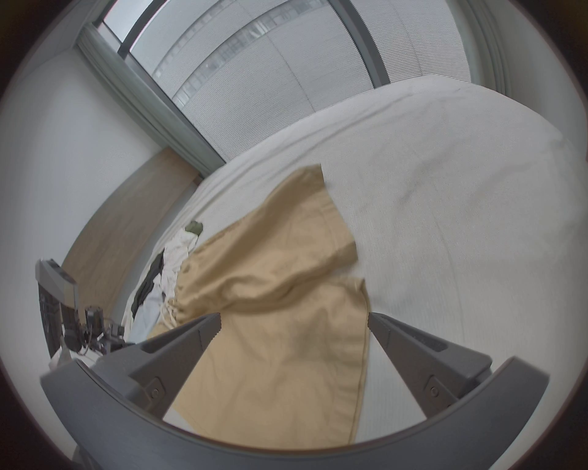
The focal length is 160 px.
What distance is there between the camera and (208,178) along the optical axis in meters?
1.216

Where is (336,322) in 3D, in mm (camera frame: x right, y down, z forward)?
(44, 87, 146)

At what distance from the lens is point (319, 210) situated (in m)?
0.260

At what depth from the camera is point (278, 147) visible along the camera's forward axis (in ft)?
2.097

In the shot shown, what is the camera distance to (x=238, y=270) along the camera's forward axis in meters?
0.250

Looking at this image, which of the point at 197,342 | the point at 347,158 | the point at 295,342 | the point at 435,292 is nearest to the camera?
the point at 197,342

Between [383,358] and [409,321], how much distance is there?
1.56 inches

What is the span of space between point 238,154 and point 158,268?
43.92 inches

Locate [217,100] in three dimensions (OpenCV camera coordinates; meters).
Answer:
(-0.572, -1.020, 0.901)

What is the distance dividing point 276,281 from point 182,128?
143.9 cm

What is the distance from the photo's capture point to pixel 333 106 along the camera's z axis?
724 millimetres

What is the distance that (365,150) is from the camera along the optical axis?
11.87 inches

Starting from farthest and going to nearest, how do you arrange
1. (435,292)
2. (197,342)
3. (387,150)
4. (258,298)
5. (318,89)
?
(318,89), (387,150), (258,298), (435,292), (197,342)

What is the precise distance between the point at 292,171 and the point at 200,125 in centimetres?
125.9

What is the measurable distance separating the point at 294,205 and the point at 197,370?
340 mm

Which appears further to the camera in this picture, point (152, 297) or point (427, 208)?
point (152, 297)

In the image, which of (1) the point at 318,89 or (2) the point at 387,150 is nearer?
(2) the point at 387,150

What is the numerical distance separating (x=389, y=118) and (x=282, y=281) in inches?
19.72

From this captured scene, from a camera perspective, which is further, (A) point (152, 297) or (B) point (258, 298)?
(A) point (152, 297)

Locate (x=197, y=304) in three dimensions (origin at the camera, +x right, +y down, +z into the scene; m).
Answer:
(-0.165, 0.116, 0.234)

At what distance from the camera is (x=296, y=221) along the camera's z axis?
0.274 m

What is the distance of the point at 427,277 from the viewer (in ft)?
0.398

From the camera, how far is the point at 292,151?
51.6cm
